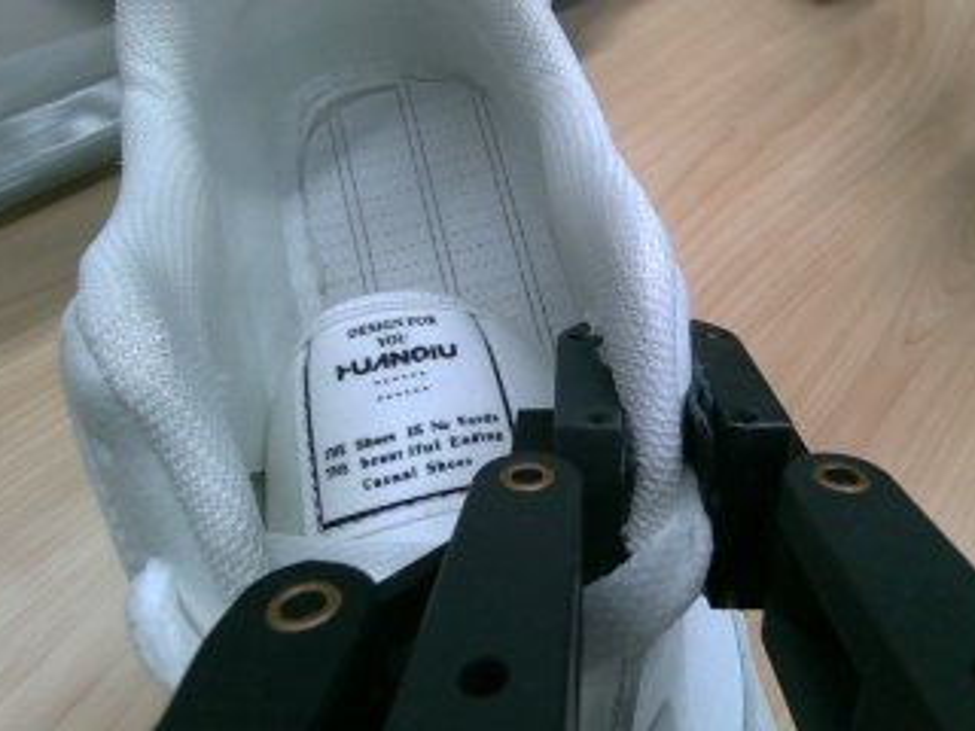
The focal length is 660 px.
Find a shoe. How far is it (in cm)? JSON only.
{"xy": [385, 217], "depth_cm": 17.3}
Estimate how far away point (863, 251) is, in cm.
31.5
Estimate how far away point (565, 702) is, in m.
0.048
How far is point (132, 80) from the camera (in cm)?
13.1
